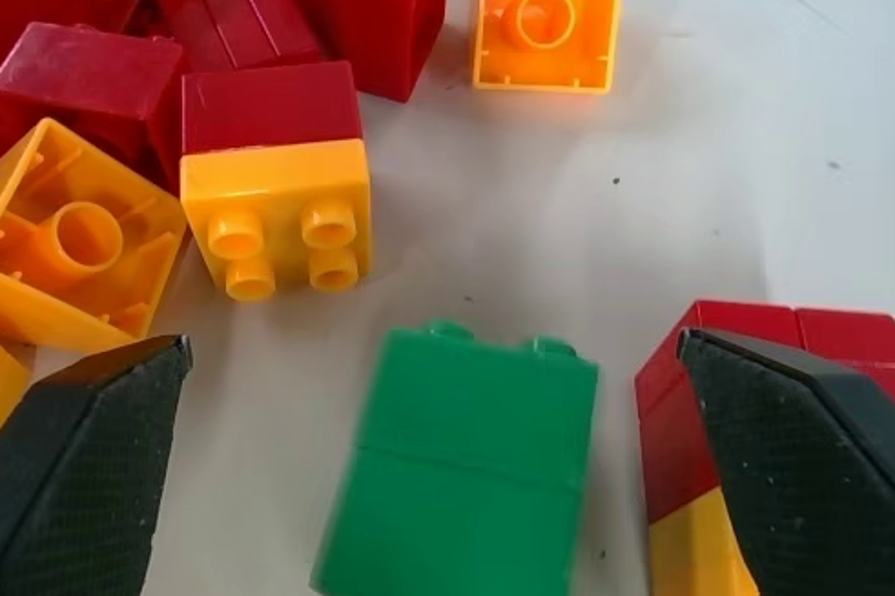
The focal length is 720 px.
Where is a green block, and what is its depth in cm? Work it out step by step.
Position in the image: (449, 542)
Endpoints: (354, 455), (580, 511)
Size in pixels = √((580 − 354)² + (511 − 455)²) = 233 px
Actual size ≈ 3.4 cm
Depth = focal length × actual size / size in pixels = 720 × 3.4 / 233 = 10.5 cm
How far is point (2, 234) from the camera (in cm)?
11.8
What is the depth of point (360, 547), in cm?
10.1
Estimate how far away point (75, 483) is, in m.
0.066
